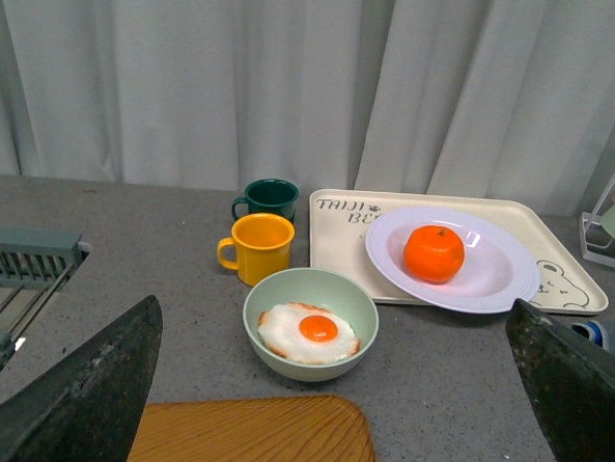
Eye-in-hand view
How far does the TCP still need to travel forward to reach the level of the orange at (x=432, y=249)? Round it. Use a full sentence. The gripper's remaining advance to be level with the orange at (x=432, y=249) is 35 cm.
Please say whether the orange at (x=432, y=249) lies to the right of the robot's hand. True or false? True.
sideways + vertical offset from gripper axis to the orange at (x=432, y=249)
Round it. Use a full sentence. Aligning the claw with the orange at (x=432, y=249) in the end effector's frame takes 16 cm right and 20 cm down.
